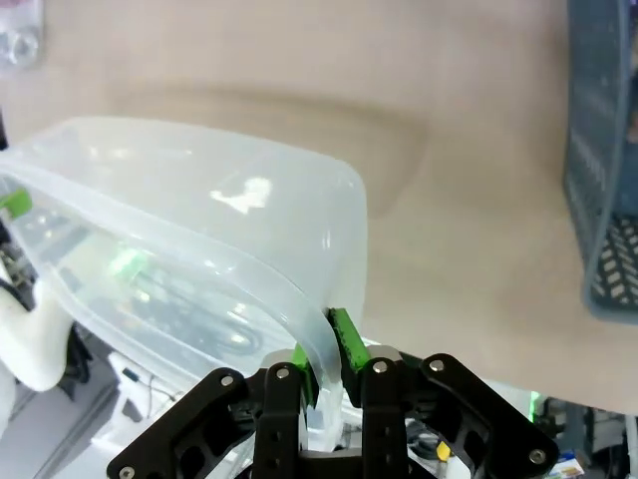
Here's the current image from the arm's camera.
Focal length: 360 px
Operator: Which is farther away in this picture, the point at (178, 444) or the point at (333, 130)?
Options: the point at (333, 130) | the point at (178, 444)
Robot: the point at (333, 130)
Operator: Does the gap between the lens and the point at (504, 337) exceed 20 centimetres?
Options: Yes | No
Robot: Yes
Operator: Give me the depth of the point at (453, 336).
Options: 18.3 centimetres | 71.8 centimetres | 9.3 centimetres | 36.3 centimetres
Robot: 36.3 centimetres
Operator: I'd like the distance from the camera to the point at (420, 179).
Options: 43.7 centimetres | 28.5 centimetres
Robot: 28.5 centimetres
Operator: Work out how far the point at (270, 62) is from the camera's viewpoint.
Options: 14.4 centimetres | 7.6 centimetres | 27.4 centimetres | 4.0 centimetres
Robot: 27.4 centimetres
Operator: What distance separates the point at (225, 98) from the camera?
Options: 30.8 centimetres | 84.7 centimetres | 60.5 centimetres | 43.2 centimetres
Robot: 30.8 centimetres
